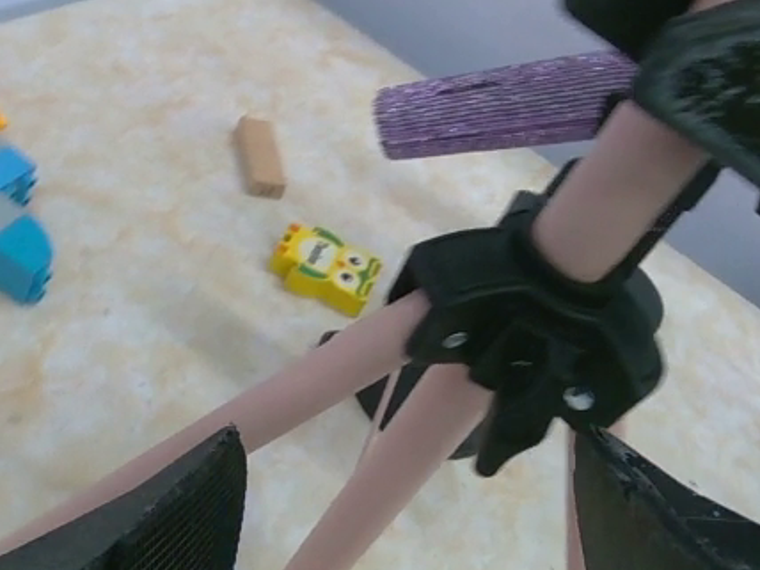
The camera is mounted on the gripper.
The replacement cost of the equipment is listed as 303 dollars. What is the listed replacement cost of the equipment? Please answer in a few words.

303 dollars

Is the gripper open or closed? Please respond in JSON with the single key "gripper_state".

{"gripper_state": "open"}

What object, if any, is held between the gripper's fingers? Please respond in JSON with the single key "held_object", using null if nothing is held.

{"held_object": null}

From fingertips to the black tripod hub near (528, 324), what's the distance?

3.5 centimeters

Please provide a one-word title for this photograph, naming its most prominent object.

Tripod

